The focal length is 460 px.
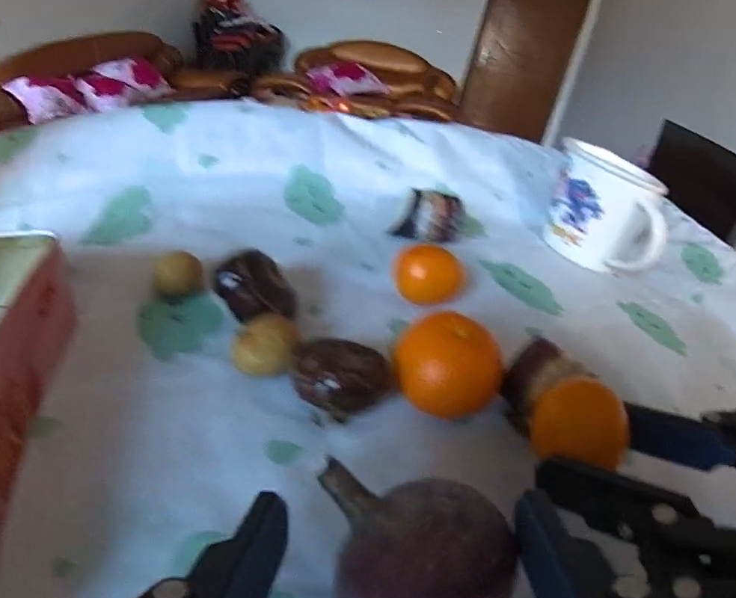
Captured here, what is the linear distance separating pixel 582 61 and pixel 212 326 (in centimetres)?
442.5

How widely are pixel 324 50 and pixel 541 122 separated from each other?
6.775 feet

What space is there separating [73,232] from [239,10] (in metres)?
4.120

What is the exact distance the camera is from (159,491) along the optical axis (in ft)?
0.436

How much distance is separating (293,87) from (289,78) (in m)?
0.139

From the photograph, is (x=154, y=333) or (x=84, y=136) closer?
(x=154, y=333)

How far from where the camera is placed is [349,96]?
3100 millimetres

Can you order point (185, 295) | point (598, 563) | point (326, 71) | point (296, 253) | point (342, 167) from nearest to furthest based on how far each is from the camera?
point (598, 563) → point (185, 295) → point (296, 253) → point (342, 167) → point (326, 71)

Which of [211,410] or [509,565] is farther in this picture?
[211,410]

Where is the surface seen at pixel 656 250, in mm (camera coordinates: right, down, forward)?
(228, -49, 314)

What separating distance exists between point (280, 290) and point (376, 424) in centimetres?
7.5

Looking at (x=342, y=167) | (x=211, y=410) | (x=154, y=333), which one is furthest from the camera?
(x=342, y=167)

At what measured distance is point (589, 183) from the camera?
1.088 feet

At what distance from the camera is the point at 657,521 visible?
0.090 m

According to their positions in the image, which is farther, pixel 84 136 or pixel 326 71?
pixel 326 71

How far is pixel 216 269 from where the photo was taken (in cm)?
19.5

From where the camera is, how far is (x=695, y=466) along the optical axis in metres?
0.126

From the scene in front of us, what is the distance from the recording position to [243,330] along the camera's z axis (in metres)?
0.182

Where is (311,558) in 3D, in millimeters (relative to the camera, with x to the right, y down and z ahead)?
(-19, 79, 124)

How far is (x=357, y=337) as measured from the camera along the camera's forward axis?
0.222m

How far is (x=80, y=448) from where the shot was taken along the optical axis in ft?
0.459

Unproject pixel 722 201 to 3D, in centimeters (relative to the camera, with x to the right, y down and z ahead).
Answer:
(115.1, -39.2, 116.2)

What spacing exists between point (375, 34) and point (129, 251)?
414.3 cm
